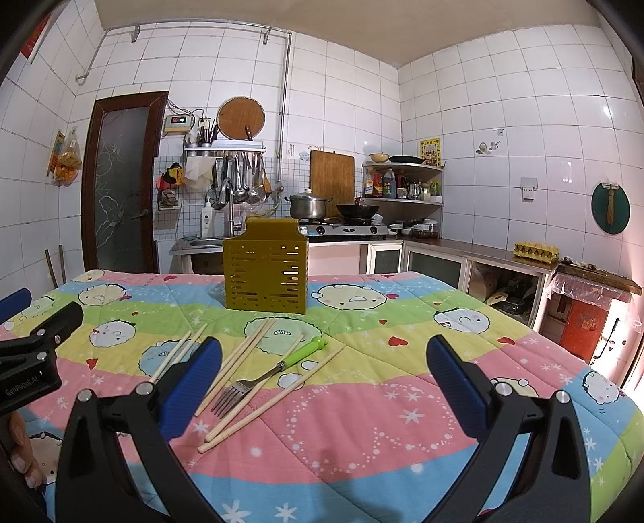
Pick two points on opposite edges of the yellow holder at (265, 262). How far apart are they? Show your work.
Real span ≈ 15.2 cm
Opposite edges: (223, 263), (307, 266)
Apparent span = √((307 − 223)² + (266 − 263)²) = 84 px
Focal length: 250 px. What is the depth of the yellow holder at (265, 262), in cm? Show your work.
Depth = focal length × real span ÷ apparent span = 250 × 15.2 ÷ 84 = 45.2 cm
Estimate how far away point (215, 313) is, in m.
0.41
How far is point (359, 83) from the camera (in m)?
1.97
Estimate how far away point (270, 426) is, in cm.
18.0
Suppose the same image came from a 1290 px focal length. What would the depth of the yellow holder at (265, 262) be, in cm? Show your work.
Depth = focal length × real span ÷ apparent span = 1290 × 15.2 ÷ 84 = 233.4 cm
